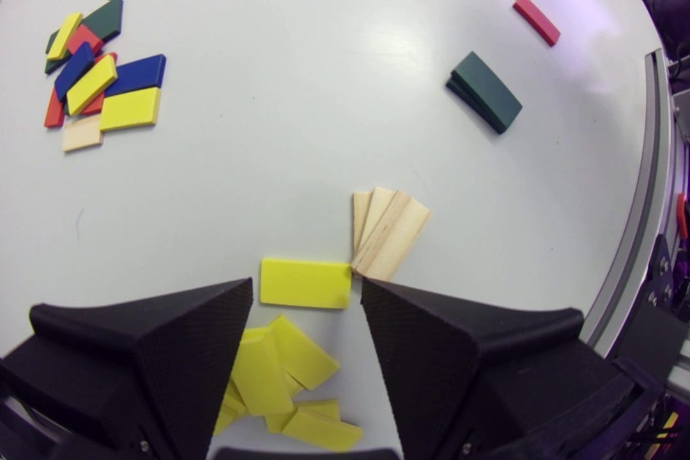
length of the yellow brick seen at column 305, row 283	4.2 cm
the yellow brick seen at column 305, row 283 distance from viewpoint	13.2 cm
